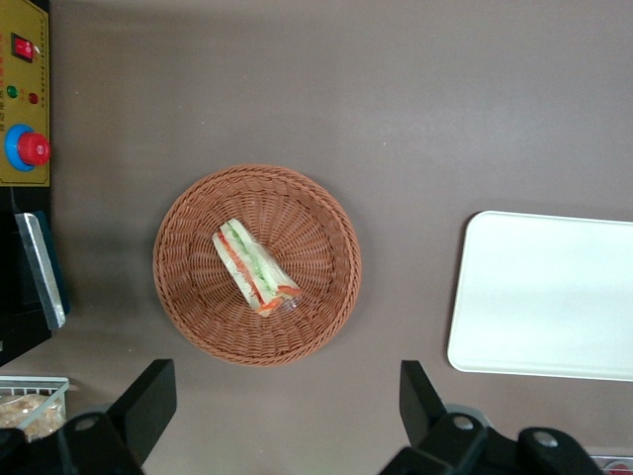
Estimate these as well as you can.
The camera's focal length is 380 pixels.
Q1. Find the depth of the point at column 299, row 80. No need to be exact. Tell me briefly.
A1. 547 millimeters.

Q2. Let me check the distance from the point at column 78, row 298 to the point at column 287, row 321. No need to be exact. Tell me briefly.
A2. Around 329 millimeters.

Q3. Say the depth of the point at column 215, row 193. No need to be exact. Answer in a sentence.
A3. Its depth is about 539 millimeters.

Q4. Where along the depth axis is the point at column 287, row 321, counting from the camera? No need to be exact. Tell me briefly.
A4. Close to 596 millimeters.

